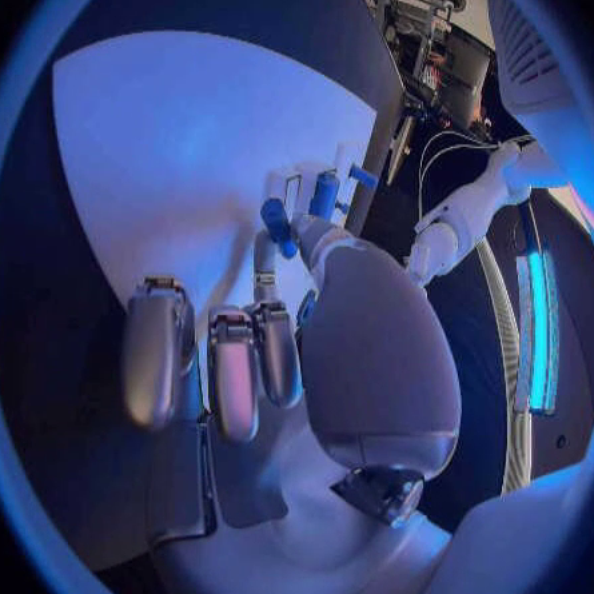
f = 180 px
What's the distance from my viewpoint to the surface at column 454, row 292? Approximately 138.2 centimetres
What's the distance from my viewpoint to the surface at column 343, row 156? Approximately 20.6 centimetres
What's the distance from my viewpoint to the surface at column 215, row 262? Approximately 11.3 centimetres
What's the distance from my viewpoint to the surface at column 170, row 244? Approximately 7.8 centimetres
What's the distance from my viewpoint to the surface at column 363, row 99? Approximately 18.1 centimetres
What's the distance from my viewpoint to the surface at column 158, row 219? Approximately 6.7 centimetres
